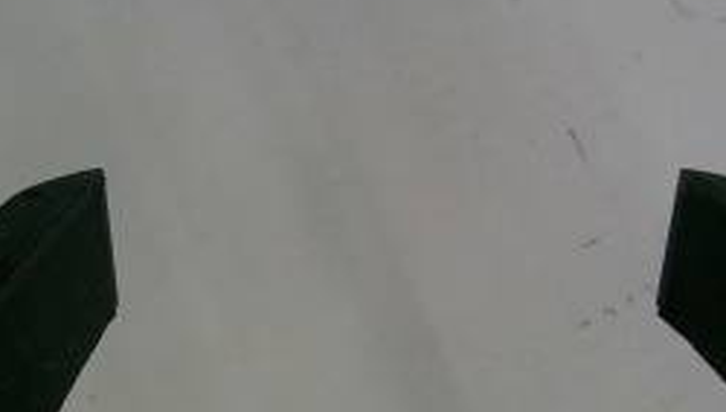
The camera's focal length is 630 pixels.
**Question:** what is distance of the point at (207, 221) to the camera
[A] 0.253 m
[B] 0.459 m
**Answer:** A

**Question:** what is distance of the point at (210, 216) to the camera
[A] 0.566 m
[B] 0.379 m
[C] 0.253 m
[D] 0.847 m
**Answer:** C

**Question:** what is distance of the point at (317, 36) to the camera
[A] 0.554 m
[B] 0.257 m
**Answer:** B

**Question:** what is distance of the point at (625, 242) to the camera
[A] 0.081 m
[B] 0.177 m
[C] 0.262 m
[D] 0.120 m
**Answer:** C

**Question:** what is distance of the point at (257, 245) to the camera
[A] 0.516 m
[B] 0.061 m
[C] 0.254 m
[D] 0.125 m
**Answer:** C

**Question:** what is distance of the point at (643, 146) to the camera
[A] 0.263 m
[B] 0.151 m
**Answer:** A

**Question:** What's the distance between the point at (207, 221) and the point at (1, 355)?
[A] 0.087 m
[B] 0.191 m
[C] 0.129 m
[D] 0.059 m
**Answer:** B

